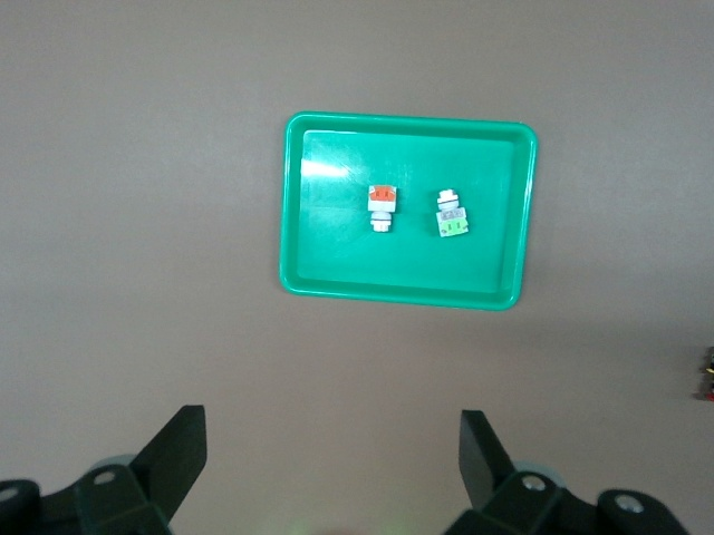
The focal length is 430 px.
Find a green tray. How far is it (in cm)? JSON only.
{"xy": [340, 155], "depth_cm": 60.6}
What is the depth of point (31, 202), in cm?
64.4
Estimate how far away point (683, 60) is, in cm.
55.9
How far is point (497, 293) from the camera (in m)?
0.614
